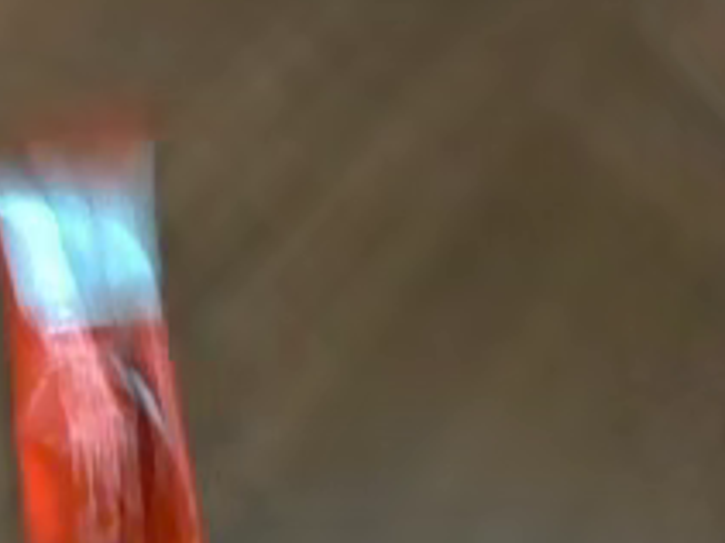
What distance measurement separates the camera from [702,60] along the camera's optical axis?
26.9 centimetres

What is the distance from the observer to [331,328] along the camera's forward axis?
0.683 feet

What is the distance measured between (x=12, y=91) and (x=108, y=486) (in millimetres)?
75

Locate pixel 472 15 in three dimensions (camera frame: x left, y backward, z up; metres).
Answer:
(-0.022, -0.245, 0.054)

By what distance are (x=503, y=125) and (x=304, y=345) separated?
0.068 meters

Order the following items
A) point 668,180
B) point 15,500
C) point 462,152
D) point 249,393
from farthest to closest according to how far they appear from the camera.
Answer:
point 668,180 → point 462,152 → point 249,393 → point 15,500

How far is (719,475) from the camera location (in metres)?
0.236

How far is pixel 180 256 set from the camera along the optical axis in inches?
7.84

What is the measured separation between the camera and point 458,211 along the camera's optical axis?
0.228 metres

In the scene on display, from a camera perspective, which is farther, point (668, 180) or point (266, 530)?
point (668, 180)

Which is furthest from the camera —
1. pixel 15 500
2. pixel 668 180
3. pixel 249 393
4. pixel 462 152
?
pixel 668 180

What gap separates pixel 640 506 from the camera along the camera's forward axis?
0.226m

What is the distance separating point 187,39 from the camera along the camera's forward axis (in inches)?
8.41

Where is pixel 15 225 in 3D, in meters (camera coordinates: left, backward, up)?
(0.058, -0.182, 0.008)

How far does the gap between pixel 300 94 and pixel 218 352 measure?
0.056 metres

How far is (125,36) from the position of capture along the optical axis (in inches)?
8.19

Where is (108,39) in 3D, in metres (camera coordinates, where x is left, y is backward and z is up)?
(0.048, -0.206, 0.044)

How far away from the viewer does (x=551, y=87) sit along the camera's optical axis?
9.78 inches

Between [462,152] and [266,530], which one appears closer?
[266,530]

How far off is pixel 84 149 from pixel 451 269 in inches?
2.95

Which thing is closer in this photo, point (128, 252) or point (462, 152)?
point (128, 252)

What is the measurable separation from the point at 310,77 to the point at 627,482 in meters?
0.100

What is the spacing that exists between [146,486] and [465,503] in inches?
2.57
